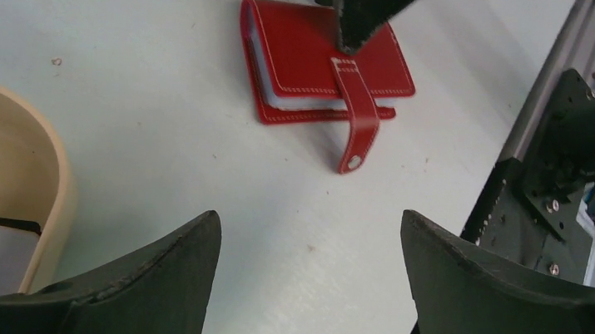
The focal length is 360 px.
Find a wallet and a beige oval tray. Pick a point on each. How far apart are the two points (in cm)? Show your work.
Wallet: pixel (315, 84), depth ≈ 20.5 cm
Beige oval tray: pixel (17, 181), depth ≈ 15.1 cm
Difference in the image plane ≈ 13.9 cm
Depth difference = 20.5 - 15.1 = 5.4 cm
Total distance = √(difference in the image plane² + depth difference²) = √(13.9² + 5.4²) = 14.9 cm
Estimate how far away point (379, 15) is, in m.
0.20
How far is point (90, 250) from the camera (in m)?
0.16
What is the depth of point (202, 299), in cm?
12.5
